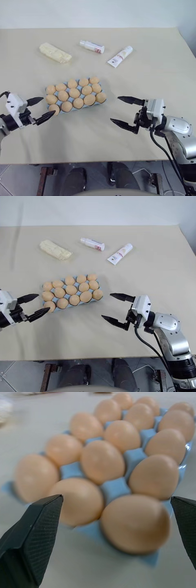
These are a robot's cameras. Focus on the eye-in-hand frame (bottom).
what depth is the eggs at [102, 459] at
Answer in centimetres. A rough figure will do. 14 centimetres
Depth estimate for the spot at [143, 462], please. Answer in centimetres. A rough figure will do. 14 centimetres
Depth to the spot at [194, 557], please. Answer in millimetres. 74 millimetres
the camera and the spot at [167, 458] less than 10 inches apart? Yes
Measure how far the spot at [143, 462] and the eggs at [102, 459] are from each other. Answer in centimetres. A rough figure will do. 4 centimetres
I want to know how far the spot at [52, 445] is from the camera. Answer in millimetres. 158 millimetres
